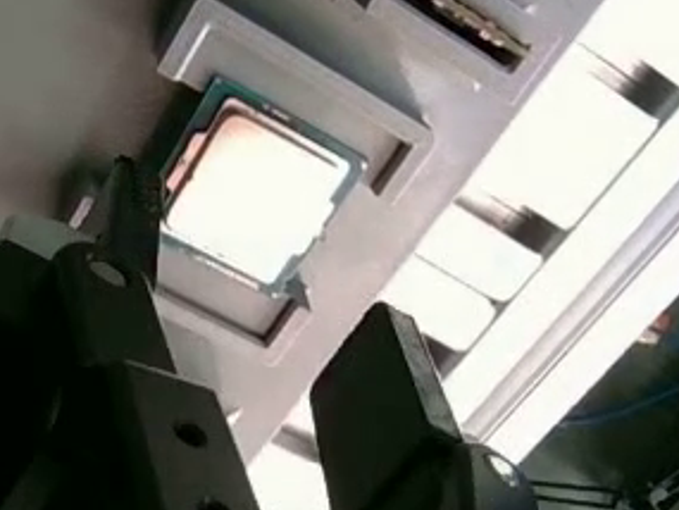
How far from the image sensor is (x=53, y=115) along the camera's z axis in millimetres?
199

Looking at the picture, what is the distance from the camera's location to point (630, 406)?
1382 millimetres

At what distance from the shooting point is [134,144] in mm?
205

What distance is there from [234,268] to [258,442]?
0.060 m

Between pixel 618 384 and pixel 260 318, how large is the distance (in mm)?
1225

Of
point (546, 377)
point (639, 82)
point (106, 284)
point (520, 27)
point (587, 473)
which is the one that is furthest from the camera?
point (587, 473)

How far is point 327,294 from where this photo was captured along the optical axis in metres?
0.229

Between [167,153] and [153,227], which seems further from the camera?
[167,153]

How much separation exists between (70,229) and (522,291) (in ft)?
0.472

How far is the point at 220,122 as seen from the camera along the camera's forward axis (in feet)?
0.633

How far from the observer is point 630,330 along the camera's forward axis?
0.258 metres

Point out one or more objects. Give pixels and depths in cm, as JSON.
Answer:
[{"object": "cpu", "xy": [246, 203], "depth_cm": 20.1}]

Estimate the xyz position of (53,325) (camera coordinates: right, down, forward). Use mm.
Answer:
(-33, 8, 105)

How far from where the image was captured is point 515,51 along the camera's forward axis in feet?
0.608

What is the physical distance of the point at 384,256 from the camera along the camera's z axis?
0.227 meters

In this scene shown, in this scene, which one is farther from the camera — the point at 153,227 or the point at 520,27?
the point at 520,27

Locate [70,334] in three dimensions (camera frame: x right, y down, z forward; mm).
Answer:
(-30, 9, 101)

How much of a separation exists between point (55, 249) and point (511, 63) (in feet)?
0.331
